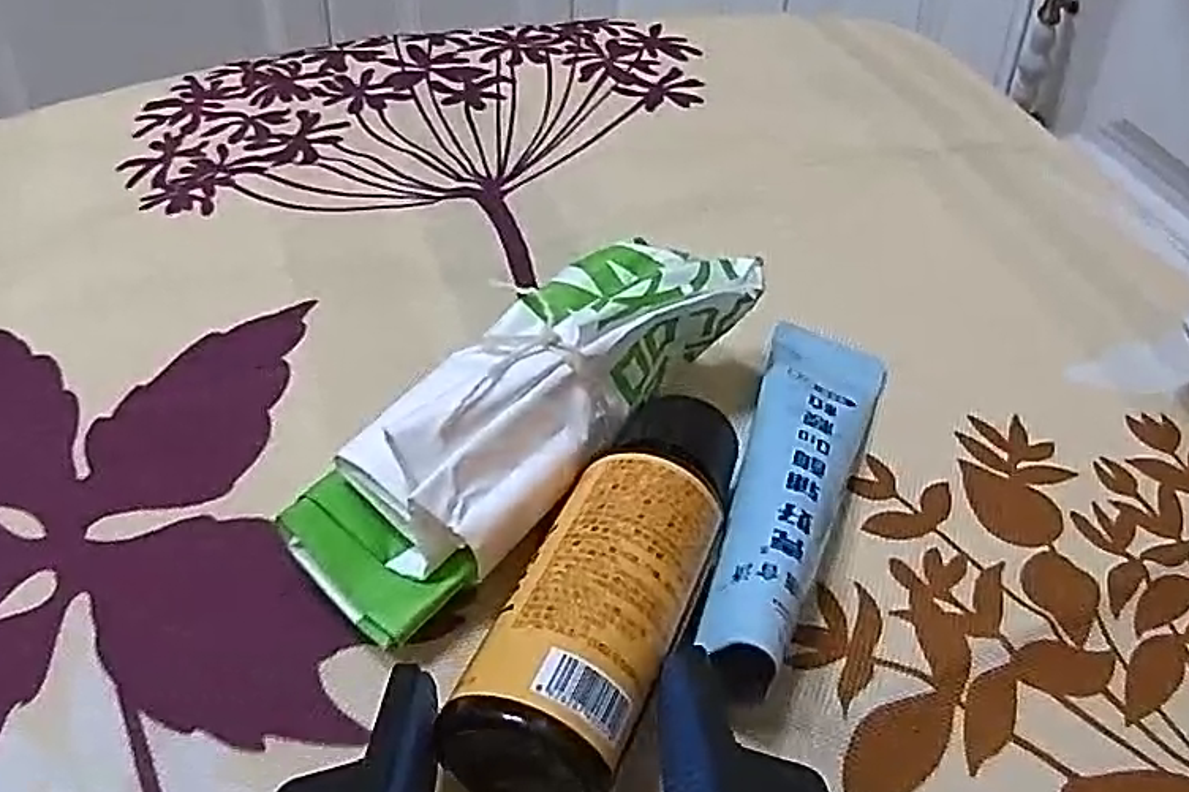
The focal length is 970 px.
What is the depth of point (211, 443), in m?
0.171
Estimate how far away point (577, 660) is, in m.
0.117
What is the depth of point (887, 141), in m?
0.246
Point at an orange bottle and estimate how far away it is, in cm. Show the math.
Location: (588, 607)
Opposite edges: (524, 574), (674, 643)
Apparent span = √((674 - 524)² + (643 - 574)²) = 165 px
Actual span ≈ 2.2 cm
Distance from the camera = focal length · actual span / apparent span = 970 · 2.2 / 165 = 12.9 cm
